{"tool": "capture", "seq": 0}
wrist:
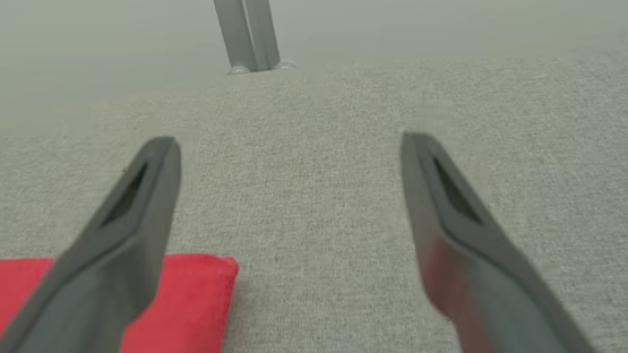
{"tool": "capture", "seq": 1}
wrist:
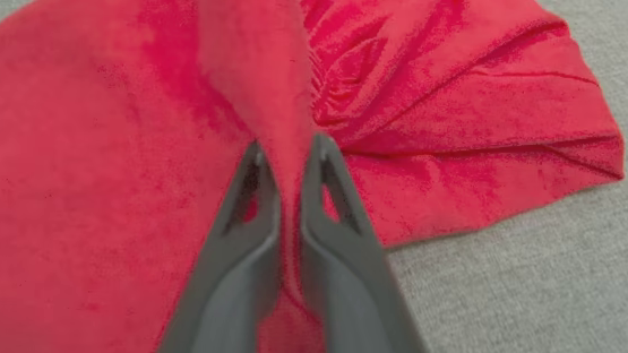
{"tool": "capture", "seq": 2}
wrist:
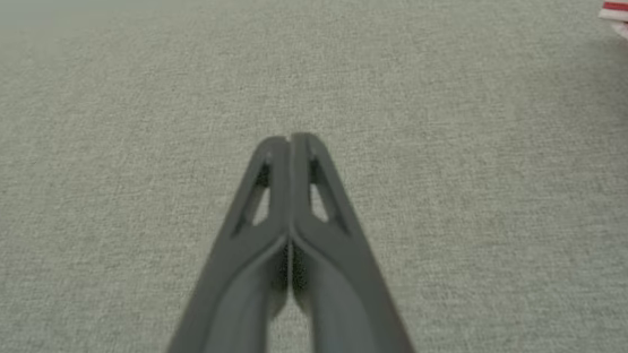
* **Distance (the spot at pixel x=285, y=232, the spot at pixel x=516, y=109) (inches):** 8
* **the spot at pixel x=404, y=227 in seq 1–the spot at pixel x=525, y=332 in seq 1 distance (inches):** 2
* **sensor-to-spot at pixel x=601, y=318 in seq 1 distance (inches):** 8
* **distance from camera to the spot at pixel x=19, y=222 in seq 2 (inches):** 10
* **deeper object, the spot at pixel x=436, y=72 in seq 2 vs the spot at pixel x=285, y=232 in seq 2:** spot at pixel x=436, y=72 in seq 2
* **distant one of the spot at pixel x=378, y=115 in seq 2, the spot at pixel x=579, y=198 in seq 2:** spot at pixel x=378, y=115 in seq 2
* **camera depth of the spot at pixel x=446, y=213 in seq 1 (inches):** 8
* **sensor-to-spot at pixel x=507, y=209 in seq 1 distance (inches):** 8
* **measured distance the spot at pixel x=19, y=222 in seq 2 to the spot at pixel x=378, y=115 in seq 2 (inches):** 7
